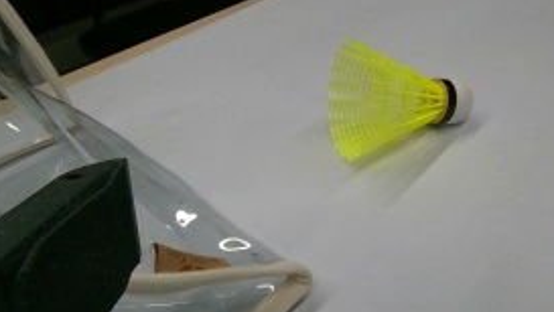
Q1. Depth check: which is nearer the camera, the surface at (179, 223) or the surface at (514, 73)?
A1. surface at (179, 223)

Q2. How far is the shuttlecock located at (396, 100) to the surface at (155, 207)? Report lengths in centimetres.
A2. 14.3

Q3. how far apart the surface at (179, 223) and the surface at (110, 116)
Report lengths in centimetres.
A3. 15.5

Q4. How big is the depth gap between the surface at (110, 116) and the shuttlecock located at (396, 100)? Report lengths in centimetres.
A4. 11.1

Q5. the depth at the surface at (279, 187)? Report lengths in centimetres.
A5. 23.9

